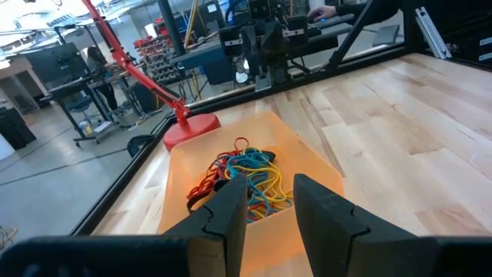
Input: in the cam frame, jaws up or down toward the orange bin near column 274, row 245
Output: down
Input: In this picture, the orange bin near column 274, row 245 is left of the gripper or right?
Output: right
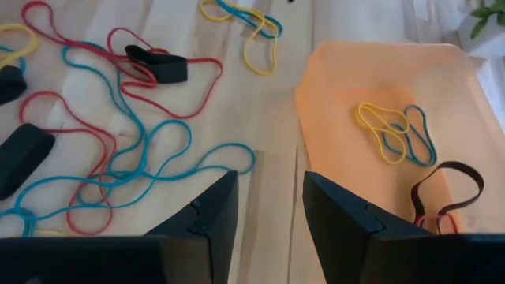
Input: in the cam frame, jaws up or down toward the potted plant near column 481, row 31
Output: up
Input: In this picture, the potted plant near column 481, row 31 is left of the gripper or right?
Output: right
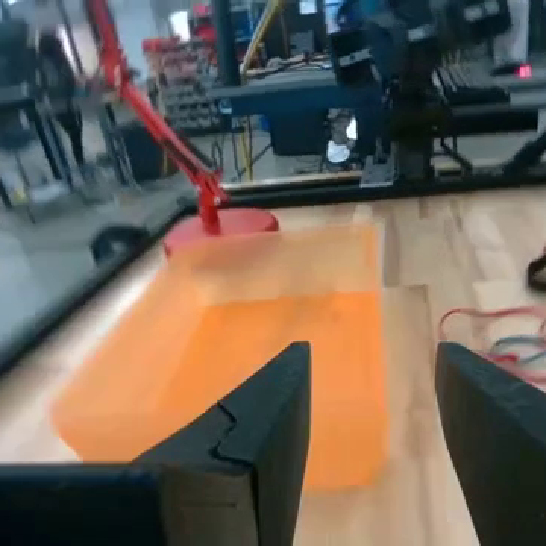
Input: In this picture, the orange bin near column 251, row 293 is left of the gripper or right?
Output: left
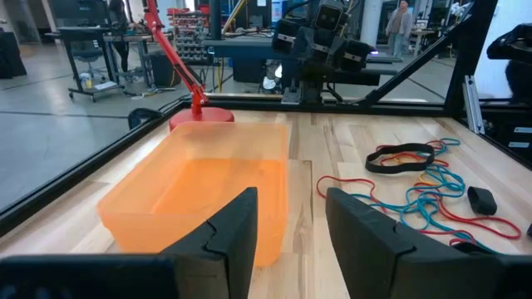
Input: In this picture, the orange bin near column 217, row 158 is left of the gripper or right?
Output: left
